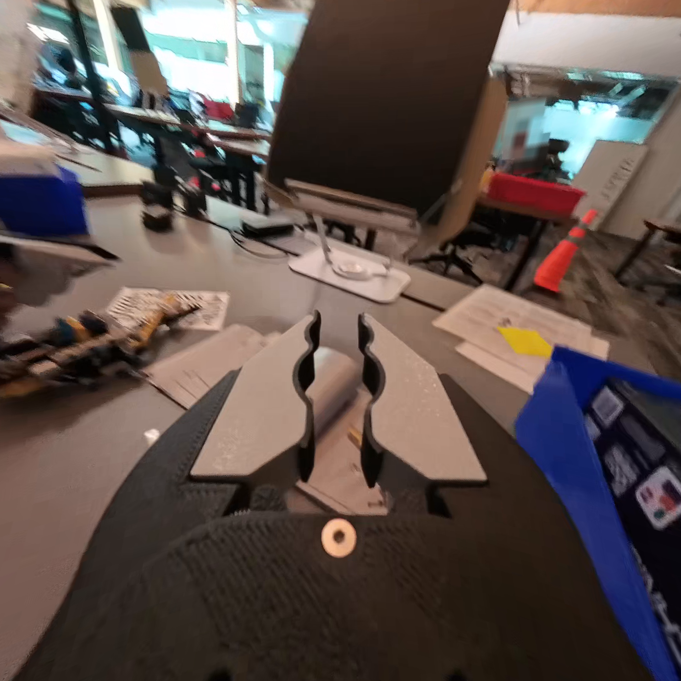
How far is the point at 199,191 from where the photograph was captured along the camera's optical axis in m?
0.736

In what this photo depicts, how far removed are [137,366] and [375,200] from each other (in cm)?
38.8

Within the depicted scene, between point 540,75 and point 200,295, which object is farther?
point 540,75

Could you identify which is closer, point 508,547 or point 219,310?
point 508,547

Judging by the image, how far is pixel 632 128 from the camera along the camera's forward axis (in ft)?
16.077

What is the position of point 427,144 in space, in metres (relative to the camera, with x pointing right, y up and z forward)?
(0.126, 0.284, 0.414)

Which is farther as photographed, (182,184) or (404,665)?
(182,184)

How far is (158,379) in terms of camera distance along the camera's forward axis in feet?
0.978

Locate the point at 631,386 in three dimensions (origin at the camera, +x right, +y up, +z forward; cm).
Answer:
(25.8, -4.1, 25.4)

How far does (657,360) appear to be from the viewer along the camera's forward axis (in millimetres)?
1949

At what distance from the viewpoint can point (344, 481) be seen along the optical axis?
24.1 cm

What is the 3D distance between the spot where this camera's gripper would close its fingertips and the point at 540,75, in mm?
7405

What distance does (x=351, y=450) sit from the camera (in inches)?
10.49

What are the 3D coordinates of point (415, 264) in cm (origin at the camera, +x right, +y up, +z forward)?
(70.0, 71.3, 267.7)

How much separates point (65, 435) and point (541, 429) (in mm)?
407

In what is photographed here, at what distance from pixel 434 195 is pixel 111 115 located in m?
3.790

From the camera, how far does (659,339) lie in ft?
7.268

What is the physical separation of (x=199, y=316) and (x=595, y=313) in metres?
3.150

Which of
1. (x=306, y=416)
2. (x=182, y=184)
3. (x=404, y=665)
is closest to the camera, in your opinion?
(x=404, y=665)

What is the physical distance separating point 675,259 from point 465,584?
445.6 centimetres

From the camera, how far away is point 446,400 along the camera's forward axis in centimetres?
8.3

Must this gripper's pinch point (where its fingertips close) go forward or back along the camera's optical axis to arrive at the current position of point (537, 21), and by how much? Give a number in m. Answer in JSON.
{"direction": "forward", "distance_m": 4.369}

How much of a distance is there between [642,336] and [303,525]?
126.06 inches

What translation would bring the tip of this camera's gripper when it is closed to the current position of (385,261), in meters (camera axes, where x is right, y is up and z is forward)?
(0.109, 0.176, 0.535)

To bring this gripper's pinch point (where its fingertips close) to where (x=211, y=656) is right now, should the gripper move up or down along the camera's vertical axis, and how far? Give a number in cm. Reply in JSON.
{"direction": "down", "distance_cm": 5.6}

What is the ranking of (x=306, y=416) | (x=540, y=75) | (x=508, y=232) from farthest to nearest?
(x=540, y=75)
(x=508, y=232)
(x=306, y=416)

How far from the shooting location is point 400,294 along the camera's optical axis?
1.830ft
